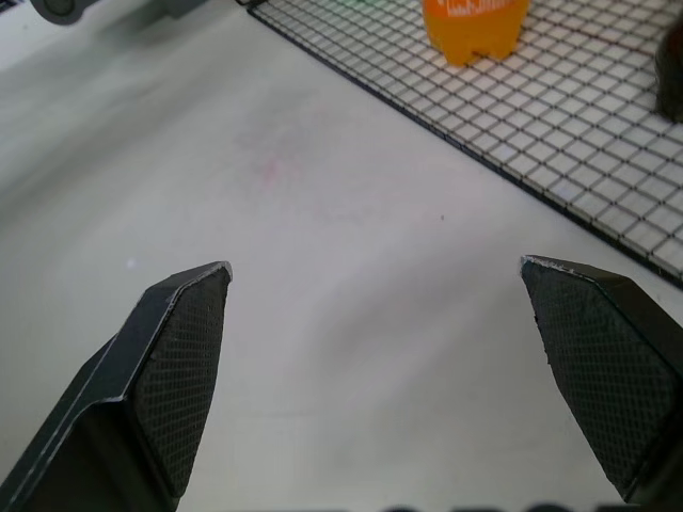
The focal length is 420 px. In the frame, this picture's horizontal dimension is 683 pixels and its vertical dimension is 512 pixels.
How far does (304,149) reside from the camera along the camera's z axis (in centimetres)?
26.2

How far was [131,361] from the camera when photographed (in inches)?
2.37

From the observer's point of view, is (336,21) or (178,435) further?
(336,21)

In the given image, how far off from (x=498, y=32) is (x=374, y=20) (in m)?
0.125

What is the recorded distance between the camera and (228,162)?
27.3cm

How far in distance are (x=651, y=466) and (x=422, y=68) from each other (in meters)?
0.272

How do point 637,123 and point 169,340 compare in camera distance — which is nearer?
point 169,340

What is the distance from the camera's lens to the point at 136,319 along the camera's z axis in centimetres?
6.8

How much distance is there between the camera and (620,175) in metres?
0.196

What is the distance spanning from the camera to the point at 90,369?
0.198 ft

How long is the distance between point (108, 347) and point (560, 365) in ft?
0.276

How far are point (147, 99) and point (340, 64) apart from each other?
0.533 ft

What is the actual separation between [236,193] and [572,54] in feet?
0.723

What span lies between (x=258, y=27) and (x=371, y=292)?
299mm

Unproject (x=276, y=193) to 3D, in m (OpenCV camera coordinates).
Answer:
(-0.034, -0.036, 0.245)

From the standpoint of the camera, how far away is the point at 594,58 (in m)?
0.245

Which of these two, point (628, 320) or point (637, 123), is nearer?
point (628, 320)

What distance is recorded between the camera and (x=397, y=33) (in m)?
0.316

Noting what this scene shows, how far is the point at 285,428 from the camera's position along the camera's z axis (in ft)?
0.505

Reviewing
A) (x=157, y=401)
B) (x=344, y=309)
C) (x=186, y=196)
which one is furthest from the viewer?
(x=186, y=196)

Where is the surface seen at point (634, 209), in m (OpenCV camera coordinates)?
(0.132, -0.020, 0.183)

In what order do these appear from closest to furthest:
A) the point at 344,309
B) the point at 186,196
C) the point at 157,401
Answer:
the point at 157,401
the point at 344,309
the point at 186,196

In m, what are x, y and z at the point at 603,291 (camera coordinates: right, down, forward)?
(0.047, 0.006, 0.073)
